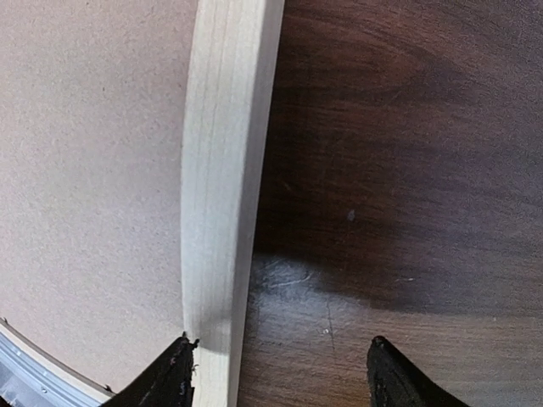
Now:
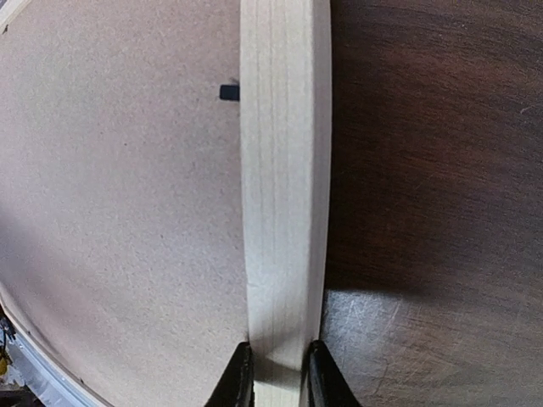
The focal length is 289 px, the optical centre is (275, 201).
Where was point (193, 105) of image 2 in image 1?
out of view
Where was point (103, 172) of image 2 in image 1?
out of view
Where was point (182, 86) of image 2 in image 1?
out of view
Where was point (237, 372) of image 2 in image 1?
on the gripper
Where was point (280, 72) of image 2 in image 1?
out of view
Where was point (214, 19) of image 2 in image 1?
out of view
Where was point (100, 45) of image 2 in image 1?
out of view
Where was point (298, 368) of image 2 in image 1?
moved
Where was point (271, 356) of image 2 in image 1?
moved
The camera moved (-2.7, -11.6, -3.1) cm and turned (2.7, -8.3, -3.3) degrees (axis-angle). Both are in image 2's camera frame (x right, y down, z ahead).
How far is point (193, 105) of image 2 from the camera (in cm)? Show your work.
Same point in image 1: out of view, so can't triangulate
Estimated depth ~ 10.5 cm
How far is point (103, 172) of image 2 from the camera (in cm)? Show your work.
Same point in image 1: out of view, so can't triangulate
Estimated depth ~ 13.2 cm
